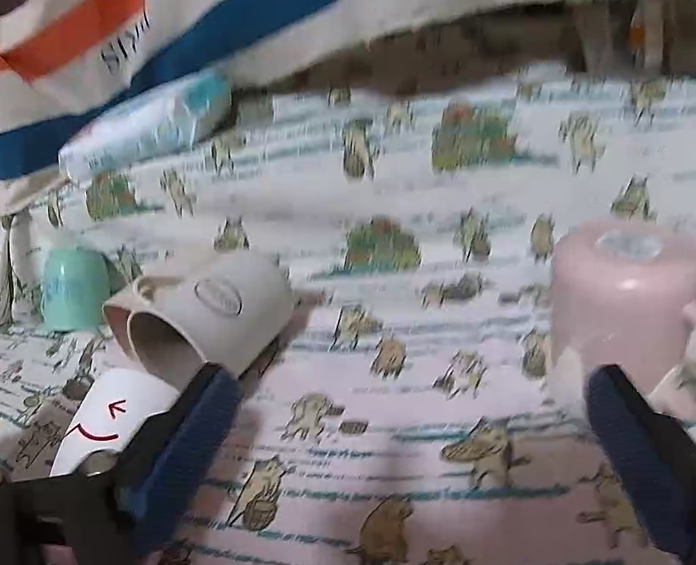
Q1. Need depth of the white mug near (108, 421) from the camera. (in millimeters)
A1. 200 millimeters.

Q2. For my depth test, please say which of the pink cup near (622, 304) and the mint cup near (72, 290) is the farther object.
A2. The mint cup.

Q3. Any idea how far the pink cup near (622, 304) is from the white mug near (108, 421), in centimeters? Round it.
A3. 25 centimeters.

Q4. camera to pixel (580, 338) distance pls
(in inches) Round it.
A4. 8 inches.

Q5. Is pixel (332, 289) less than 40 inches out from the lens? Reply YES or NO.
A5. YES.

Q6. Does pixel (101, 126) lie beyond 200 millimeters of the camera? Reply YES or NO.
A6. YES.

